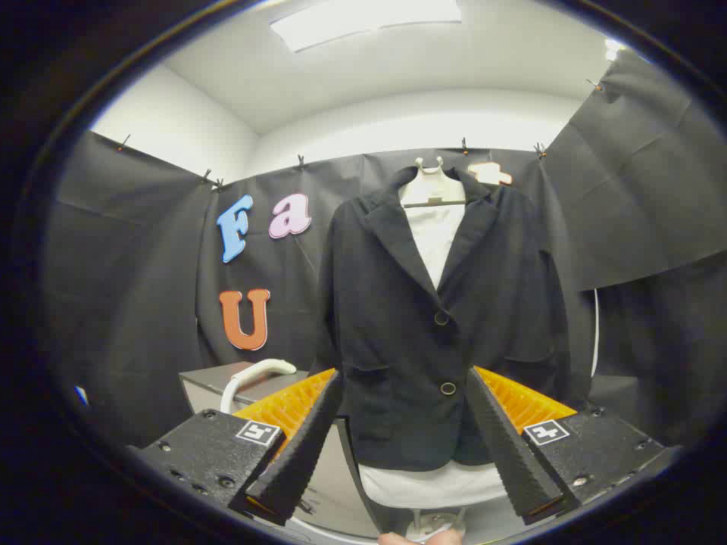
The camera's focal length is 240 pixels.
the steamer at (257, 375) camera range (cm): 56.7
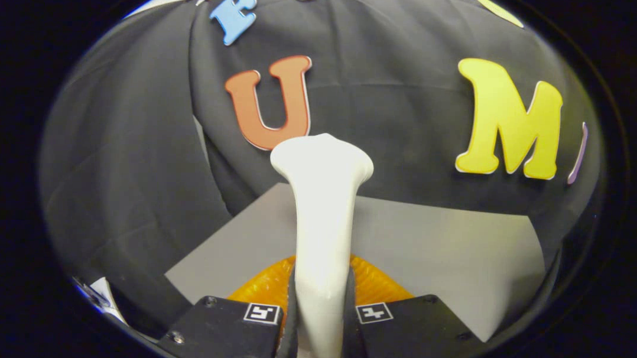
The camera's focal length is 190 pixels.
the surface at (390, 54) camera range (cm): 30.6
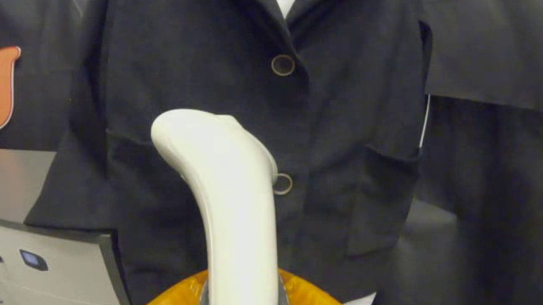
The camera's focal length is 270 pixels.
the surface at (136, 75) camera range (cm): 22.1
